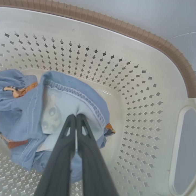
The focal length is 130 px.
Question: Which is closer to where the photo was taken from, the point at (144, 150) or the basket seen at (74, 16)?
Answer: the basket seen at (74, 16)

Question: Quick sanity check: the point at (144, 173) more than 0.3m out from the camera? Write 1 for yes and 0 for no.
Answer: 0

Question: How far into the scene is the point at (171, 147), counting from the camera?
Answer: 16cm

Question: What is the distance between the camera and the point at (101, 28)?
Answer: 15cm

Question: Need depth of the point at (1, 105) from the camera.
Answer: 15cm

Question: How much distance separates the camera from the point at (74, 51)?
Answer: 19cm

